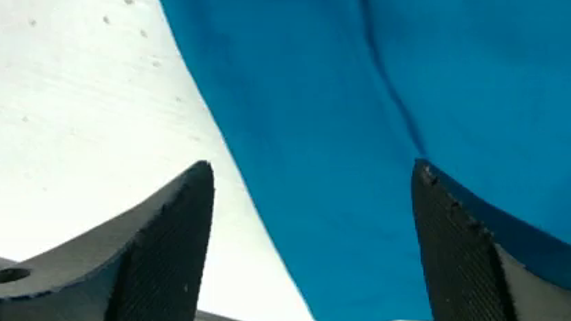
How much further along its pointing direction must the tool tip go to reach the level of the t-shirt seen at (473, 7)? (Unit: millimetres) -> 87 millimetres
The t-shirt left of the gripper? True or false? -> false
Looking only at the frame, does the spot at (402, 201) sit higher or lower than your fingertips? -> lower
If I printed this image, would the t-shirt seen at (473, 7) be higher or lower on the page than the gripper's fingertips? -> higher
